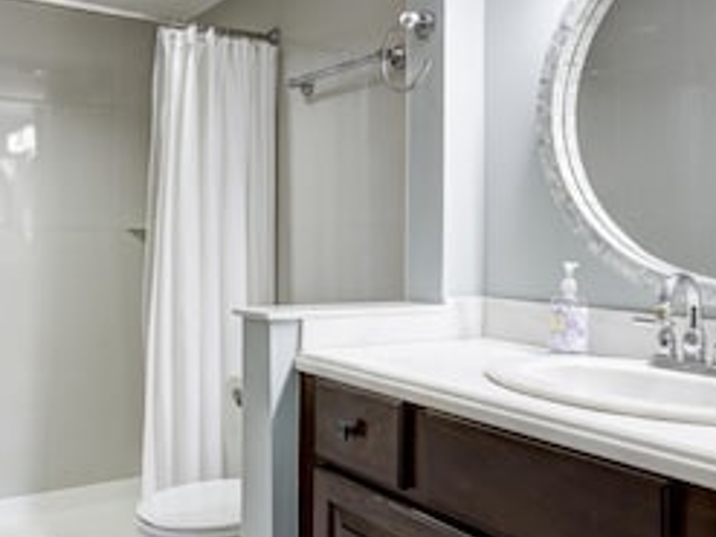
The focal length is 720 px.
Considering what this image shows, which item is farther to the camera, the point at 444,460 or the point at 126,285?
the point at 126,285

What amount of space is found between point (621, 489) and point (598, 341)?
0.70 metres

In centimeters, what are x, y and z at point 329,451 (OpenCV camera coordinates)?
(-7, 37, 149)

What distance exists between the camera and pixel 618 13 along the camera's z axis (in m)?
1.67

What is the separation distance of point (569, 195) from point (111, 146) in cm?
209

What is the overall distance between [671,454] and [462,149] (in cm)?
109

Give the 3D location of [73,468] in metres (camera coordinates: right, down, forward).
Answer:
(-1.25, 0.87, 3.00)

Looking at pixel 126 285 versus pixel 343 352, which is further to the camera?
pixel 126 285

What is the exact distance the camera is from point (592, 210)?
1.69 meters

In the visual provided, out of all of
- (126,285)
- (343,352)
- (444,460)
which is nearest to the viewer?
(444,460)

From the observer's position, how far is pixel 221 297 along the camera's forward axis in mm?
2565

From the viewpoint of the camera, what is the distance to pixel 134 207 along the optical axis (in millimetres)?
3134

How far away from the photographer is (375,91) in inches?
90.1

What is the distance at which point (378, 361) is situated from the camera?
1494 millimetres

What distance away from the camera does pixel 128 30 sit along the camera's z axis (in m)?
3.07

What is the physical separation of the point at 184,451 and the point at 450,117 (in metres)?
1.46

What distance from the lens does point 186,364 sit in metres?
2.51

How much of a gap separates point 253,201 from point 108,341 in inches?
40.3

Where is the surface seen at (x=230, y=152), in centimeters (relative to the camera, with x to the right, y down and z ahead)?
(-48, -42, 258)

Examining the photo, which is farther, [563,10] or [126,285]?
[126,285]

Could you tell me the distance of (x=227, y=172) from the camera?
257cm

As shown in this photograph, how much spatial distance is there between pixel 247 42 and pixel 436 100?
40.6 inches

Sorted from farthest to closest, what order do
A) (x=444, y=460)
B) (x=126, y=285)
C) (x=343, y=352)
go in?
(x=126, y=285)
(x=343, y=352)
(x=444, y=460)
